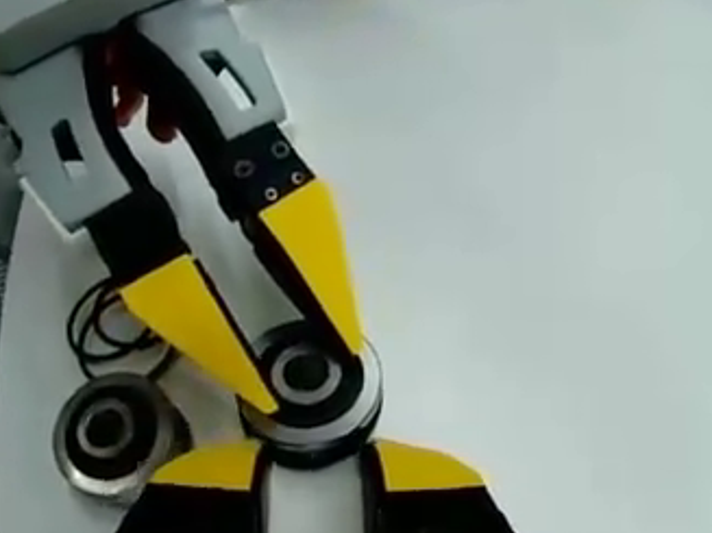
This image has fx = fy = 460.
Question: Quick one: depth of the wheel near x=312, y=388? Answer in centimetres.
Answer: 12.3 cm

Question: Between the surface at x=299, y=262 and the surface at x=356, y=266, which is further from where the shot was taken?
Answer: The surface at x=356, y=266

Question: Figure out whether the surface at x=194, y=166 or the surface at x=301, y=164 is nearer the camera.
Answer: The surface at x=301, y=164

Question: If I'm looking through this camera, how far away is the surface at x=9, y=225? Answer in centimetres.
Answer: 22.8 cm

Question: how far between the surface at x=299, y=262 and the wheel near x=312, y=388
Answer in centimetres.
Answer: 3.5 cm

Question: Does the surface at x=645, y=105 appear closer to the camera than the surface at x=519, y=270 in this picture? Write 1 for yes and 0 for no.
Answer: 0

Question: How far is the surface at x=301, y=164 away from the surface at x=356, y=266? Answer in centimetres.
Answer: 6.1 cm

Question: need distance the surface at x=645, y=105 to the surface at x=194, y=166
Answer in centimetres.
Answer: 29.7 cm

